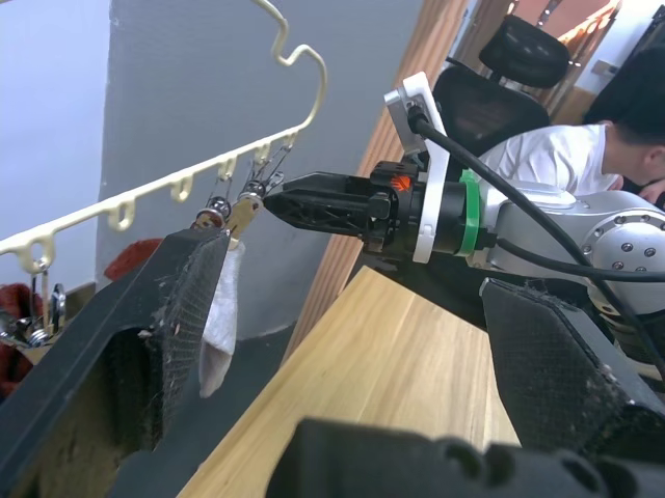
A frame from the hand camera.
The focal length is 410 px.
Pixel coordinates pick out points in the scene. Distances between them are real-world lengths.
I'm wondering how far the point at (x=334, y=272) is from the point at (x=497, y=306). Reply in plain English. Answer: 499 mm
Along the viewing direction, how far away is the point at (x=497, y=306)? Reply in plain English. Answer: I'd estimate 101 mm.
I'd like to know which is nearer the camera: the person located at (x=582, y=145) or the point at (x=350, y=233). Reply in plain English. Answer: Closer: the point at (x=350, y=233)
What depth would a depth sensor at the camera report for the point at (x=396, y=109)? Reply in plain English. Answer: Looks like 240 mm.
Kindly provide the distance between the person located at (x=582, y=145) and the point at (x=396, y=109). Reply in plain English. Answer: About 903 mm, straight-line.
